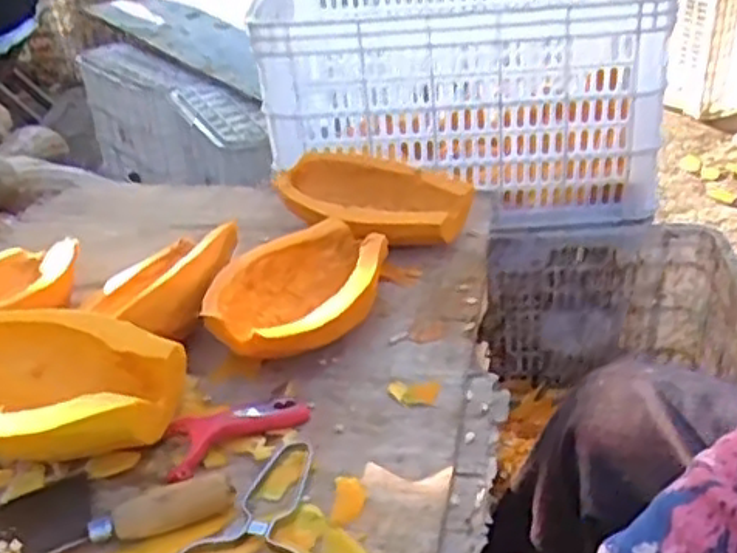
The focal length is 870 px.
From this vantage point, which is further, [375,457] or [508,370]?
[508,370]

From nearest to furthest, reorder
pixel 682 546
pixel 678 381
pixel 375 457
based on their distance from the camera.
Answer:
pixel 682 546 → pixel 678 381 → pixel 375 457

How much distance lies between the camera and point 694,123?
205.9 centimetres

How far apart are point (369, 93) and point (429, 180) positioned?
0.648ft

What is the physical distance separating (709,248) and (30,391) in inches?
31.75

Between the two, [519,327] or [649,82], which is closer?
[649,82]

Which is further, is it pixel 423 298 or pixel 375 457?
pixel 423 298

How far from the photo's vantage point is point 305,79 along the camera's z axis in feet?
3.537

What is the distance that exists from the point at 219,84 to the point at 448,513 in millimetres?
1208

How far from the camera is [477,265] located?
90.8cm

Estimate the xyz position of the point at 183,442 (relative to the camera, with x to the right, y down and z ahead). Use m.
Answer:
(-0.147, 0.133, 0.699)

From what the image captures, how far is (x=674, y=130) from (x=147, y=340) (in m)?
1.677

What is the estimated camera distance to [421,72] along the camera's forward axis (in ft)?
3.466

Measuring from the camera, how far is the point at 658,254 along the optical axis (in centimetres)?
111.9

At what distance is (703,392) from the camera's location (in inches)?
20.52

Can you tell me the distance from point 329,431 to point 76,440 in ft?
0.620

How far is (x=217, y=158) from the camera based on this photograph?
1492 millimetres

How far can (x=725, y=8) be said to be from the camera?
2.002 metres

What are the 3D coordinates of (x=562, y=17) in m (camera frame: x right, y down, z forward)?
(0.226, -0.297, 1.022)

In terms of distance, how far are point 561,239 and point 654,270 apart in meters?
0.131

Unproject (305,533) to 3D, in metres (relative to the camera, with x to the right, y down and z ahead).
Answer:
(-0.045, 0.183, 0.613)

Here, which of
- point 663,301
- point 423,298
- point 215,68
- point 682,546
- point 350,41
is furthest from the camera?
point 215,68

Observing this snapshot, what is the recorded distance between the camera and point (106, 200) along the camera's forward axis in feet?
3.575
